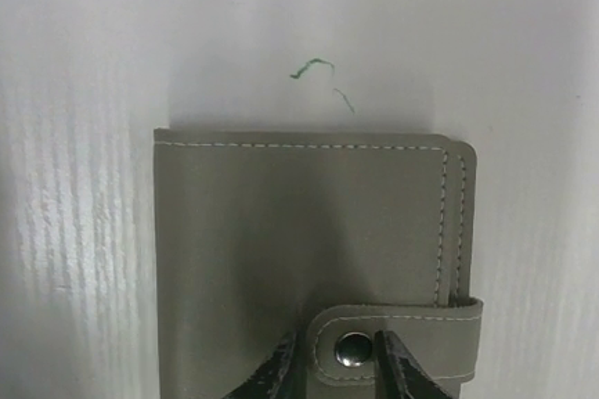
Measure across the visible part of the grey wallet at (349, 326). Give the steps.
True size ≈ 8.4 cm
Edges: (158, 326), (479, 326)
Size in the image = 479 − 158 = 321 px
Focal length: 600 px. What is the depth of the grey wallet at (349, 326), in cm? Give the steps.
Depth = focal length × true size / size in the image = 600 × 8.4 / 321 = 15.7 cm
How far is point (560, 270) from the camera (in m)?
0.171
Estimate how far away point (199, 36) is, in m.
0.144
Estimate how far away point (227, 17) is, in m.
0.144
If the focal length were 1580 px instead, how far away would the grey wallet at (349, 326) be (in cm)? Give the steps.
Depth = focal length × true size / size in the image = 1580 × 8.4 / 321 = 41.3 cm
